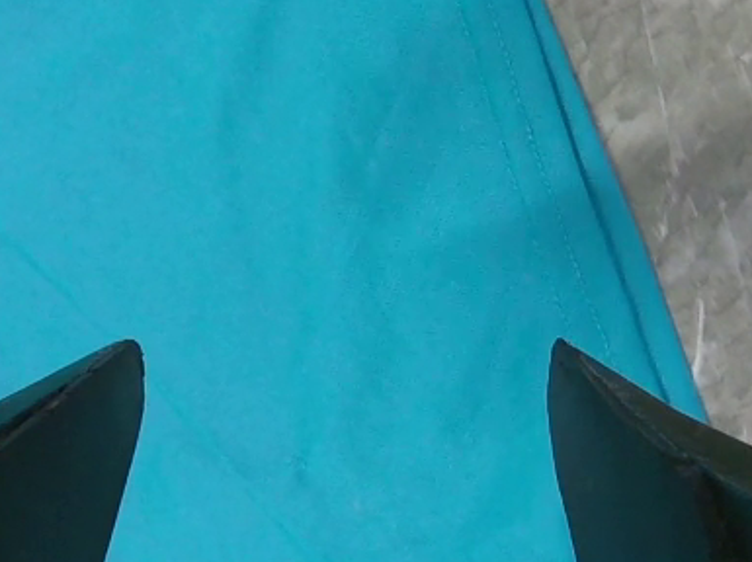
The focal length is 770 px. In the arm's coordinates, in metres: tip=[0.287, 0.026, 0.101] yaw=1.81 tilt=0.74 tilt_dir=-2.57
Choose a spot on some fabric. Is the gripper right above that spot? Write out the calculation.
Fabric: pixel (204, 82)
Spot straight below the gripper: (441, 277)
Error right in the picture: about -0.078 m
Error up in the picture: about 0.060 m
Picture right, in the arm's axes = (cos(yaw), sin(yaw)) = (cos(1.81), sin(1.81)) = (-0.237, 0.972)
Picture up, in the arm's axes = (-sin(yaw), cos(yaw)) = (-0.972, -0.237)
Move = error right * picture right + error up * picture up = -0.078 * (-0.237, 0.972) + 0.060 * (-0.972, -0.237) = (-0.040, -0.090) m
New position = tip + move = (0.287, 0.026) + (-0.040, -0.090) = (0.247, -0.064) m
Distance to move = sqrt((-0.040)^2 + (-0.090)^2) = 0.098 m
Lined up (within 0.02 m)? 0.098 >= 0.02, so no
